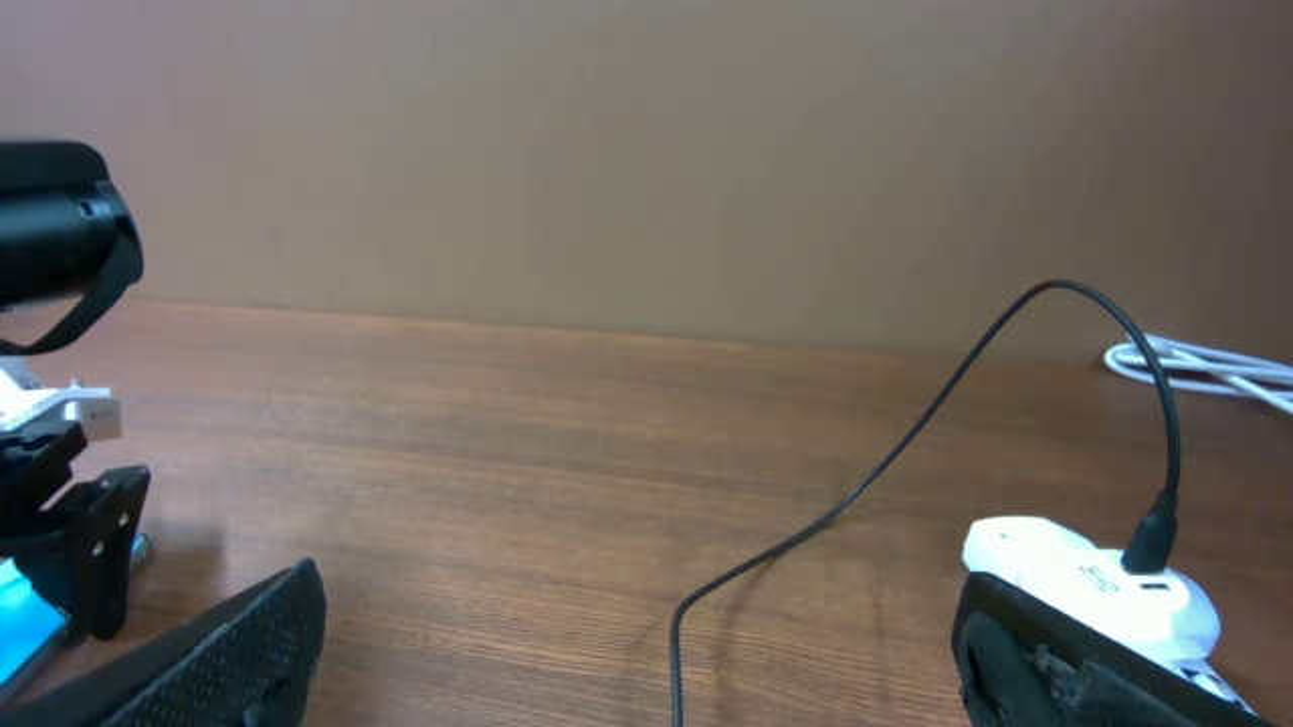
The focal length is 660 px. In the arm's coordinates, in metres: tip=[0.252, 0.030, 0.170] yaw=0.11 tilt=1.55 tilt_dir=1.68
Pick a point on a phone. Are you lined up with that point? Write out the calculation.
Phone: pixel (33, 622)
Where the gripper would land, going straight down: below the image
Offset right in the image ≈ -0.274 m
Offset up in the image ≈ 0.140 m
Image right, in the arm's axes = (cos(yaw), sin(yaw)) = (cos(0.11), sin(0.11)) = (0.994, 0.110)
Image up, in the arm's axes = (-sin(yaw), cos(yaw)) = (-0.110, 0.994)
Move = offset right × image right + offset up × image up = -0.274 × (0.994, 0.110) + 0.140 × (-0.110, 0.994) = (-0.288, 0.109) m
Target = tip + move = (0.252, 0.030) + (-0.288, 0.109) = (-0.036, 0.139) m
Length of the move = √((-0.288)² + 0.109²) = 0.308 m
Lined up (within 0.02 m)? 0.308 ≥ 0.02, so no
